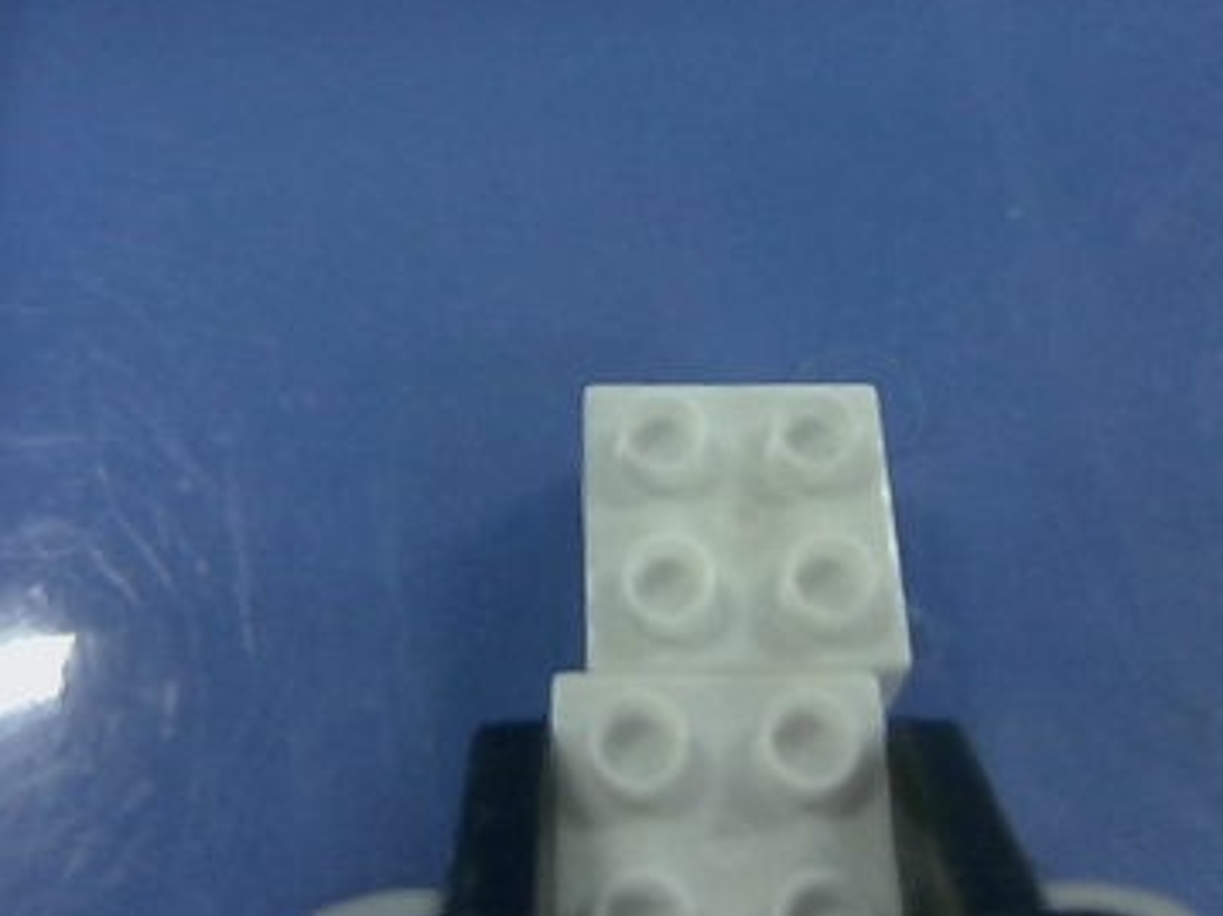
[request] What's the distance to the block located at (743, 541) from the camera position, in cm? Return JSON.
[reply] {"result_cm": 16.1}
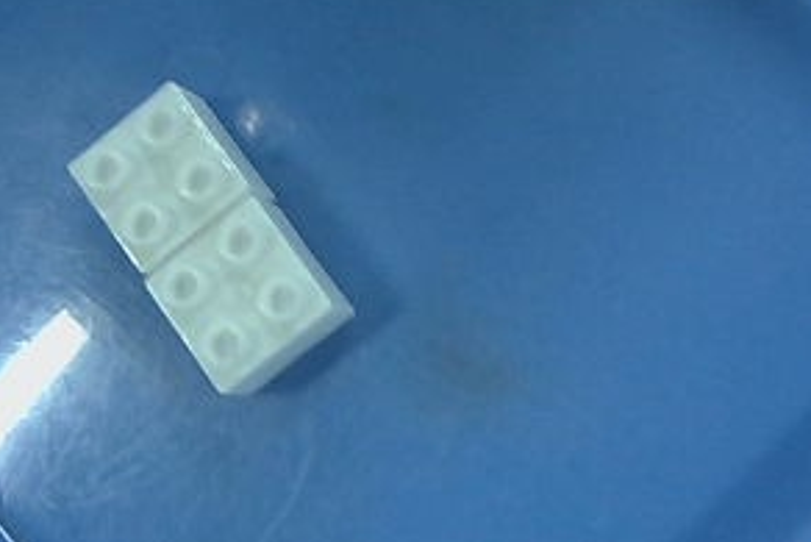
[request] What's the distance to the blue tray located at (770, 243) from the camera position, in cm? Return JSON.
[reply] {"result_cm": 27.8}
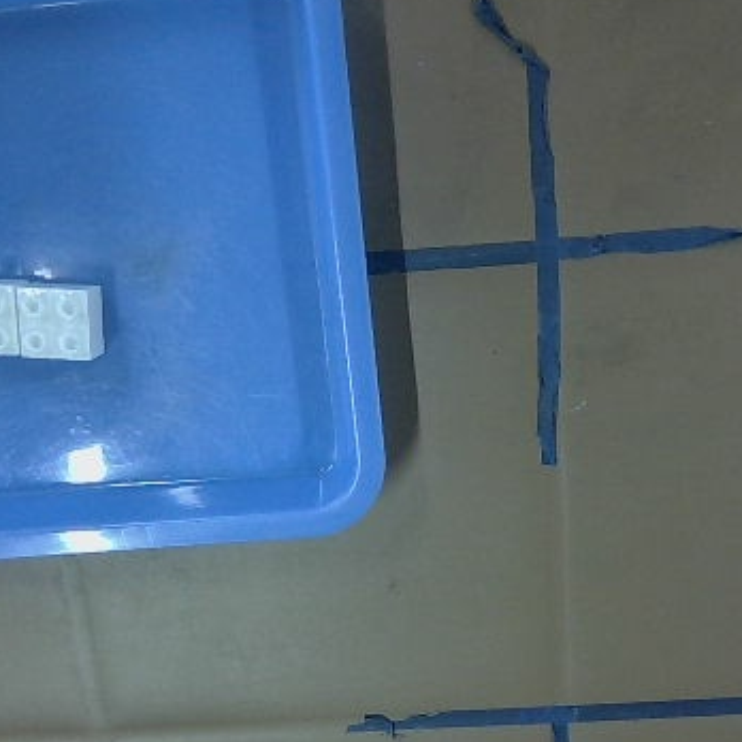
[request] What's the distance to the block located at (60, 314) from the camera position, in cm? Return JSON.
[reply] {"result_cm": 44.6}
